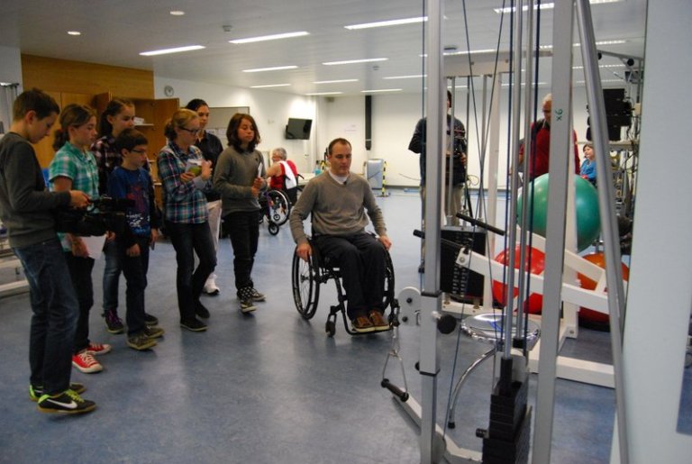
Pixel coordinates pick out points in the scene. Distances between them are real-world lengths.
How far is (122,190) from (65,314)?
84 centimetres

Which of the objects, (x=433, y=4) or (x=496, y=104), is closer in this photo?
(x=433, y=4)

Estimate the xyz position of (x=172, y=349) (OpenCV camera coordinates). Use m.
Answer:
(-0.97, 0.66, 2.96)

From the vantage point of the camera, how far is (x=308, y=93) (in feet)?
45.9

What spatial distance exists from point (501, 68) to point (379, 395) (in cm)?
205

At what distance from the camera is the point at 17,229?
6.59 feet

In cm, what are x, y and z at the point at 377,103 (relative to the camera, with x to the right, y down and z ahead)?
(90, -361, 1477)

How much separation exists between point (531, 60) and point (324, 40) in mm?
5733

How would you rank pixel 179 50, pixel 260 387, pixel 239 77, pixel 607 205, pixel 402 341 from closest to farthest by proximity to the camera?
pixel 607 205 < pixel 260 387 < pixel 402 341 < pixel 179 50 < pixel 239 77

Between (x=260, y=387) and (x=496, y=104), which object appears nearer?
(x=260, y=387)

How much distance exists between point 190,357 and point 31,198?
1235 mm

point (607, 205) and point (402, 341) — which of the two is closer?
point (607, 205)

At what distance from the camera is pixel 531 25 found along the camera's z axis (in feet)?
3.82

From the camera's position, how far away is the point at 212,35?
6.14 metres

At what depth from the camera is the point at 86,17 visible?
513 cm

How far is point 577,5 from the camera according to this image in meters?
1.04

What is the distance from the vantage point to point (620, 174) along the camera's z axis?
6027mm

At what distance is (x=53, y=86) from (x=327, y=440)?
301 inches

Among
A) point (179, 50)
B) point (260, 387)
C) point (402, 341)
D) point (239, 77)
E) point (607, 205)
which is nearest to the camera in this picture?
point (607, 205)

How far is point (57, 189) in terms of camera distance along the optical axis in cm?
234

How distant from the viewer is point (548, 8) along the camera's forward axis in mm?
4918

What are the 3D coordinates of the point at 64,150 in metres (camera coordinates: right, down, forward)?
(-1.27, -0.37, 2.38)

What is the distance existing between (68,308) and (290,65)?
728 cm
